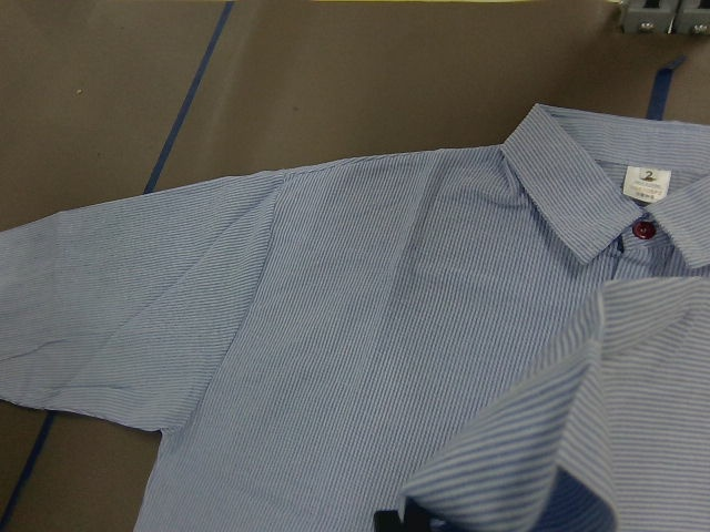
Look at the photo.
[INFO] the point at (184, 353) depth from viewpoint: 40.4 cm.
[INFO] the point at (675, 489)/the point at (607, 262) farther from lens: The point at (607, 262).
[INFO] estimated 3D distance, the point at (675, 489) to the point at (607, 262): 13.4 cm.
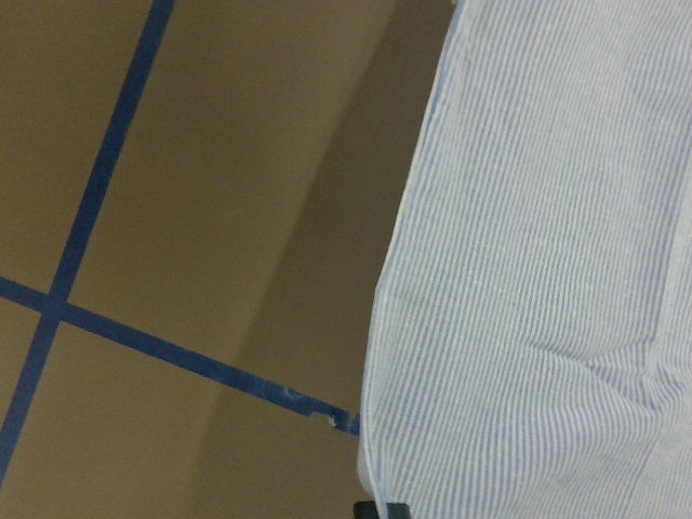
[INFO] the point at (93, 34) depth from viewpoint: 23.4 cm.
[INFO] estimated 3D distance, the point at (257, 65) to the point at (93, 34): 7.8 cm.
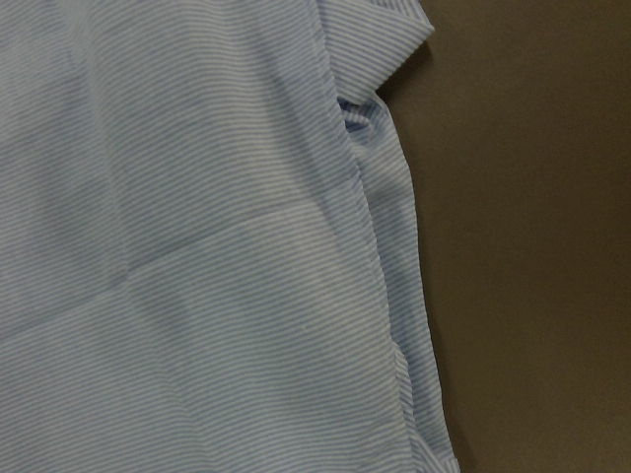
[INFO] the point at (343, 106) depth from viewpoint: 21.1 cm.
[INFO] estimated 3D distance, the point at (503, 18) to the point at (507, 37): 0.9 cm.
